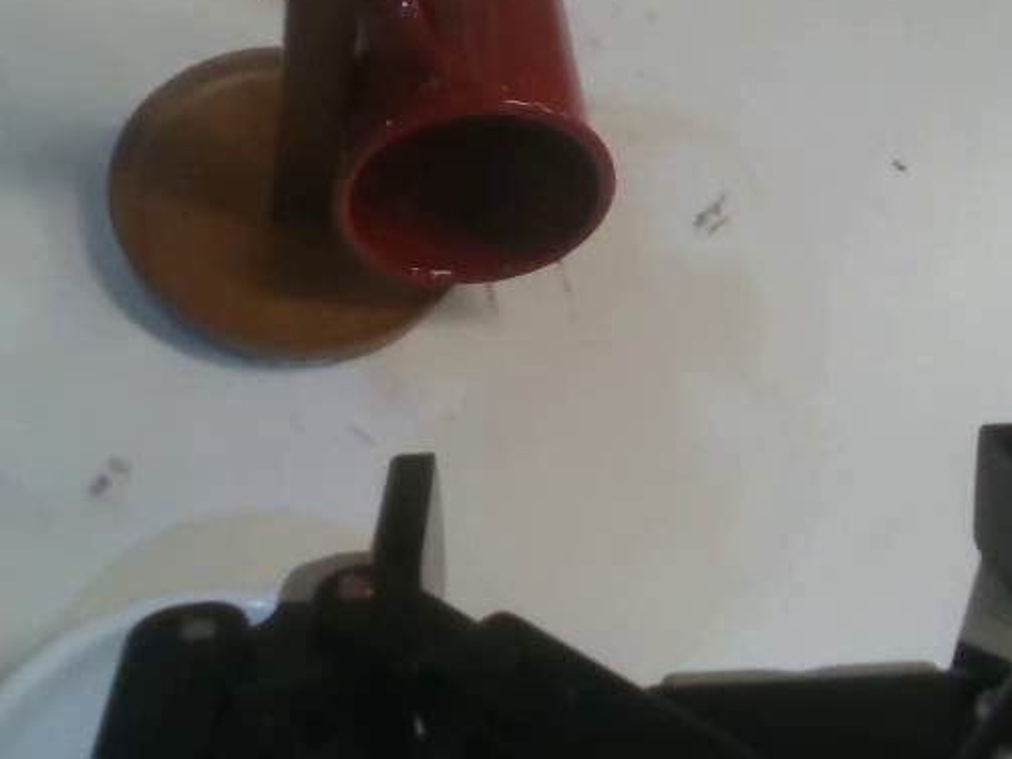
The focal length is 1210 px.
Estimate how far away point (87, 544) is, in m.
0.423
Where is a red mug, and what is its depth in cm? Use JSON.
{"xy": [475, 170], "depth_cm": 48.0}
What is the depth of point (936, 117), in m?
0.598
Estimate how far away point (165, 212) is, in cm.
47.6
